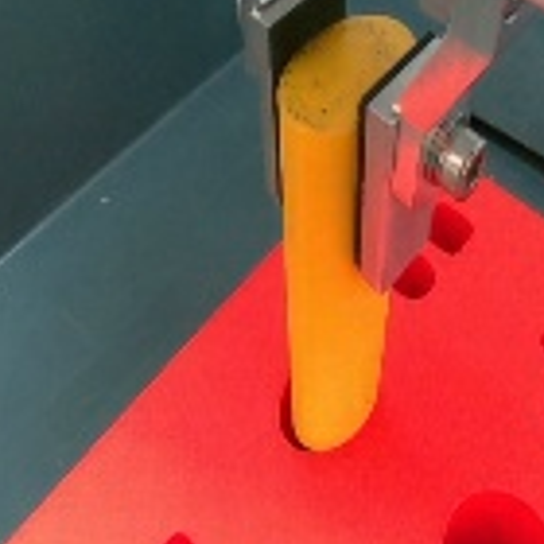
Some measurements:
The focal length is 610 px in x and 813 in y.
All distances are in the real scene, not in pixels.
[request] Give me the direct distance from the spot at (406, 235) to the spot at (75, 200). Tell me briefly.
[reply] approx 9.5 inches
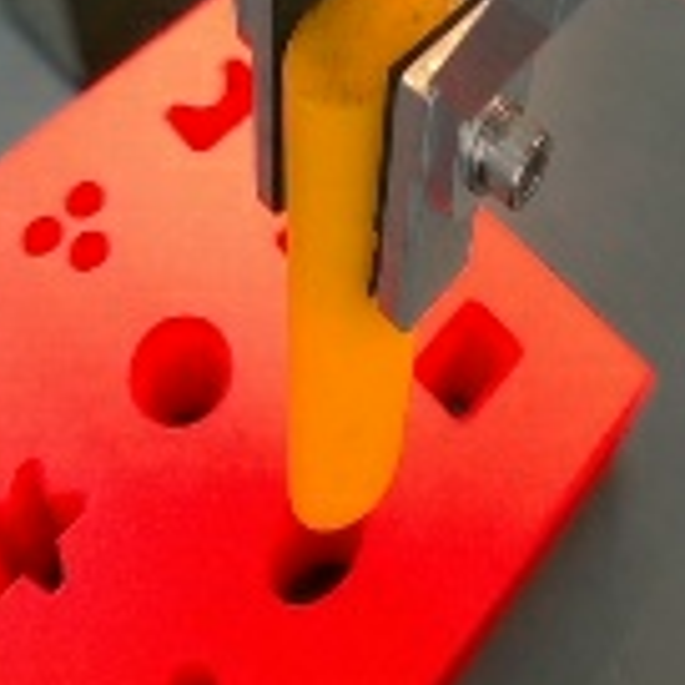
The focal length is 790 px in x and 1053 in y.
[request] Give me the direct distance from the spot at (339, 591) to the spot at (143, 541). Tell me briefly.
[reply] approx 2.5 inches
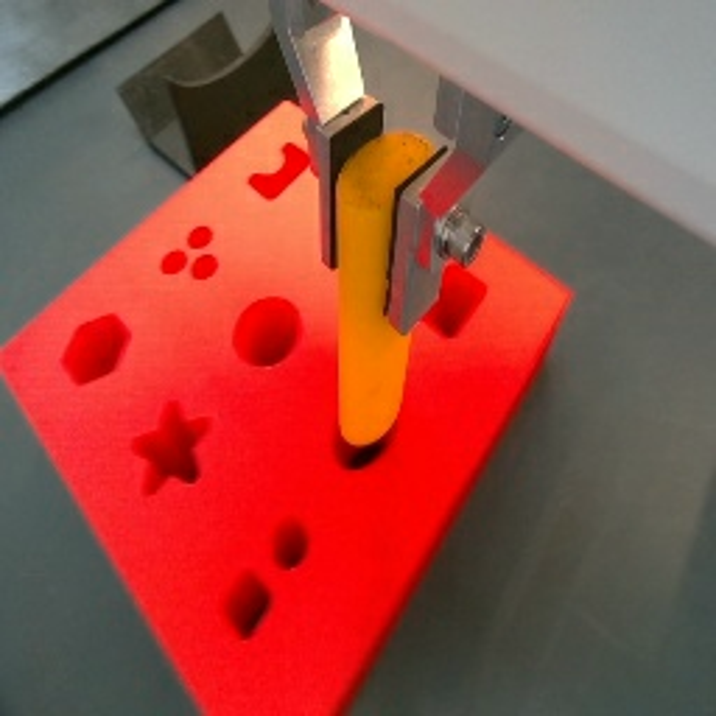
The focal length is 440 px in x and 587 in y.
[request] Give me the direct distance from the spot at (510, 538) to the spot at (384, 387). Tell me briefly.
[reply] approx 4.7 inches
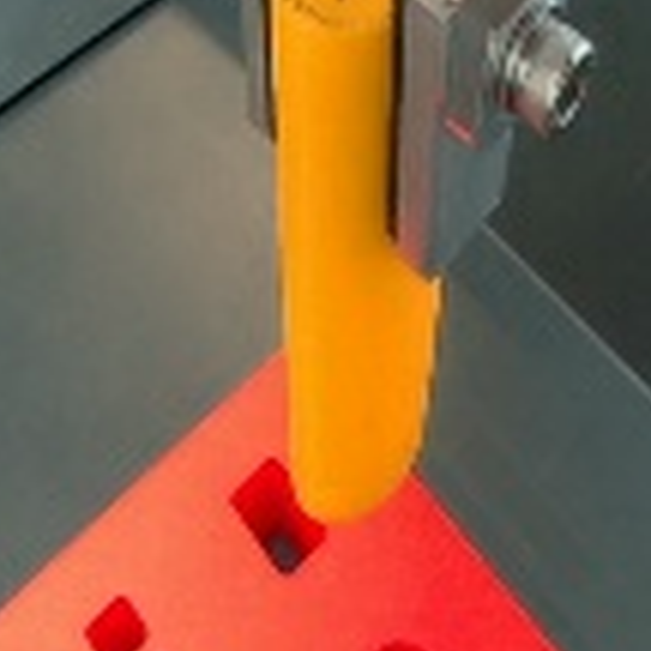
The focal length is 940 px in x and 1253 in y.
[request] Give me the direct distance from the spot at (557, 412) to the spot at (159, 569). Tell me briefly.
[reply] approx 7.9 inches
